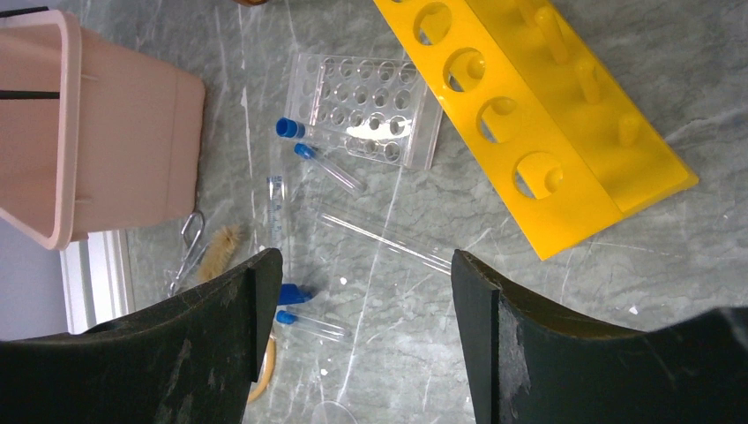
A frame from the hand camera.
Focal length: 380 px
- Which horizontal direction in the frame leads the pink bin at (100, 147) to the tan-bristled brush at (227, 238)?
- right
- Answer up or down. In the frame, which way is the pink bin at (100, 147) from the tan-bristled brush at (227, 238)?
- up
